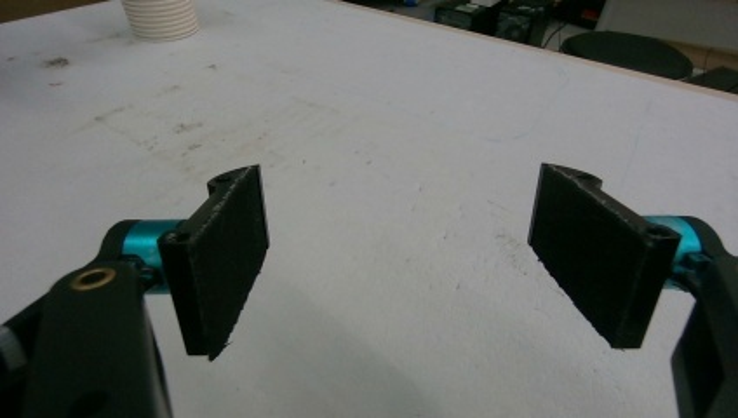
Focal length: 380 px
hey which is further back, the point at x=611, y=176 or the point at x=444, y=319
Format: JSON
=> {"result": "point at x=611, y=176"}
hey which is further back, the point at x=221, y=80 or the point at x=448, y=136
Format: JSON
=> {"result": "point at x=221, y=80"}
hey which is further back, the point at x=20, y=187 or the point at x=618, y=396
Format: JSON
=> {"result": "point at x=20, y=187"}
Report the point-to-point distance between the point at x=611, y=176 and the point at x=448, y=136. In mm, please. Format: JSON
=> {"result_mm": 114}
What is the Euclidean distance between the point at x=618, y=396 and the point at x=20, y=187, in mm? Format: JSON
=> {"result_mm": 344}
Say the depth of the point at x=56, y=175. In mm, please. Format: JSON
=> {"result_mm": 247}
